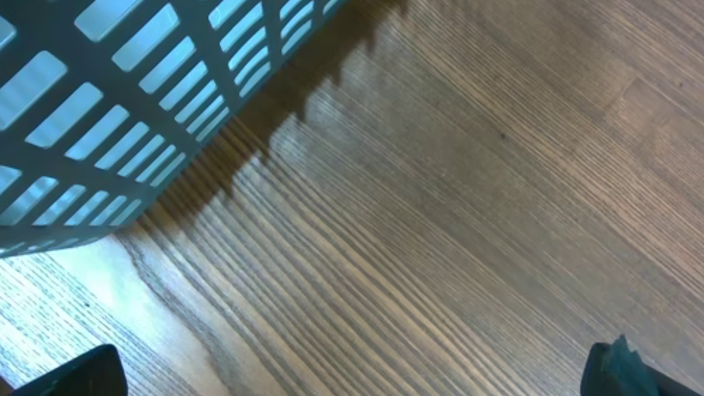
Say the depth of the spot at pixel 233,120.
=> 318 mm.
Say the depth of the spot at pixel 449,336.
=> 301 mm.
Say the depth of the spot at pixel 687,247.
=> 317 mm.
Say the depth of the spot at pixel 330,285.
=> 303 mm.
